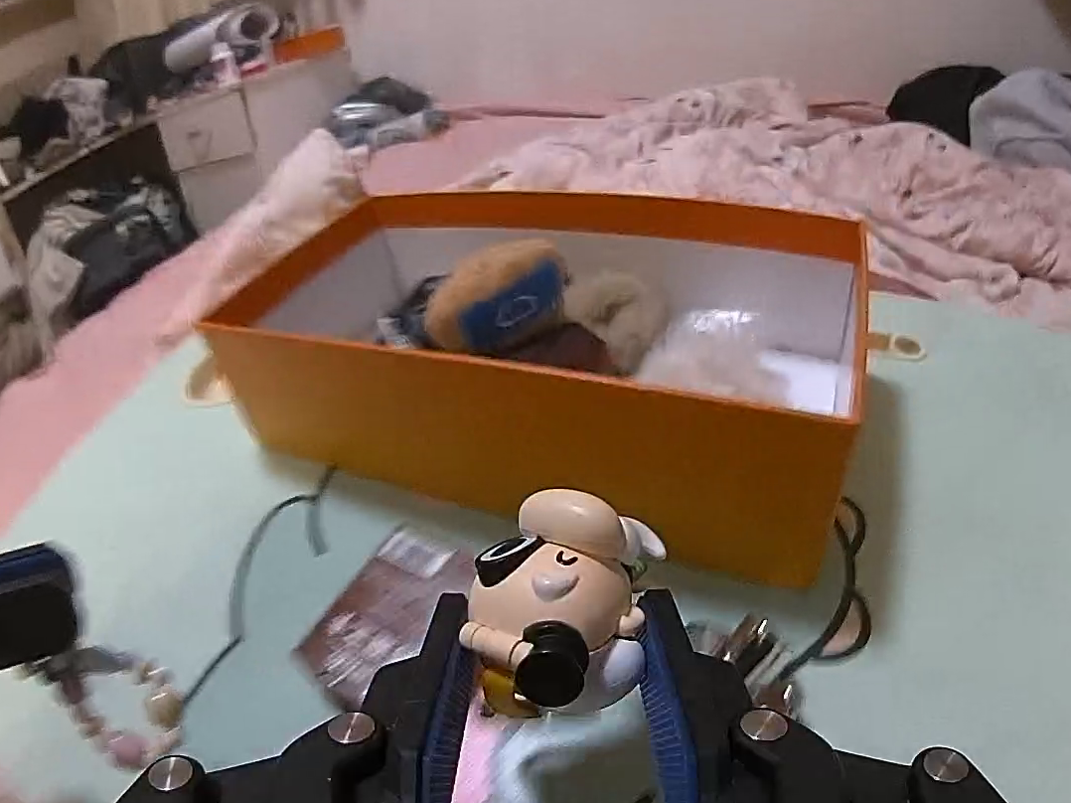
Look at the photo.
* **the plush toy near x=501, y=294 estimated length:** 0.053 meters
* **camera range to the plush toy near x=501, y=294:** 0.199 meters
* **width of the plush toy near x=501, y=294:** 0.036 meters
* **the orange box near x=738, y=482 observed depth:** 0.149 meters
